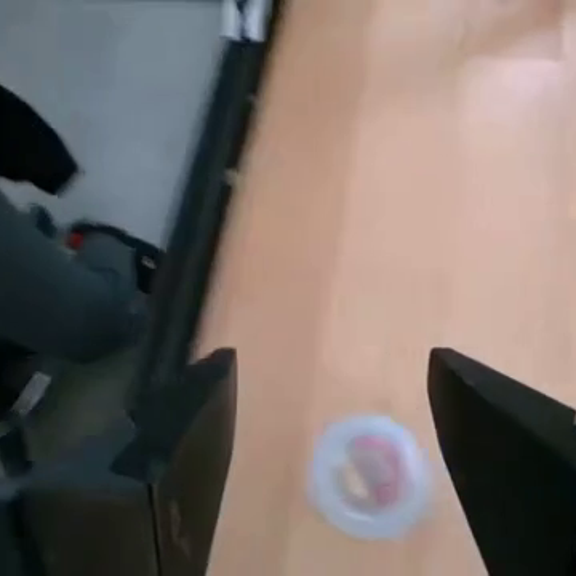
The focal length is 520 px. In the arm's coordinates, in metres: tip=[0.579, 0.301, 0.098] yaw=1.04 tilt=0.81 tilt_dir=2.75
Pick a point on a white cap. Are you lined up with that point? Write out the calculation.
White cap: pixel (368, 477)
Where the gripper would land if it went straight down: (356, 447)
Offset right in the image ≈ 0.004 m
Offset up in the image ≈ -0.010 m
Image right, in the arm's axes = (cos(yaw), sin(yaw)) = (cos(1.04), sin(1.04)) = (0.506, 0.862)
Image up, in the arm's axes = (-sin(yaw), cos(yaw)) = (-0.862, 0.506)
Move = offset right × image right + offset up × image up = 0.004 × (0.506, 0.862) + (-0.010) × (-0.862, 0.506) = (0.011, -0.002) m
Goal = tip + move = (0.579, 0.301) + (0.011, -0.002) = (0.590, 0.299) m
Length of the move = √(0.011² + (-0.002)²) = 0.011 m
Lined up (within 0.02 m)? 0.011 < 0.02, so yes
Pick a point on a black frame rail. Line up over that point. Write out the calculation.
Black frame rail: pixel (202, 208)
Where the gripper would land if it went straight down: (356, 447)
Offset right in the image ≈ -0.064 m
Offset up in the image ≈ 0.106 m
Image right, in the arm's axes = (cos(yaw), sin(yaw)) = (cos(1.04), sin(1.04)) = (0.506, 0.862)
Image up, in the arm's axes = (-sin(yaw), cos(yaw)) = (-0.862, 0.506)
Move = offset right × image right + offset up × image up = -0.064 × (0.506, 0.862) + 0.106 × (-0.862, 0.506) = (-0.124, -0.002) m
Goal = tip + move = (0.579, 0.301) + (-0.124, -0.002) = (0.455, 0.299) m
Length of the move = √((-0.124)² + (-0.002)²) = 0.124 m
Lined up already (within 0.02 m)? 0.124 ≥ 0.02, so no
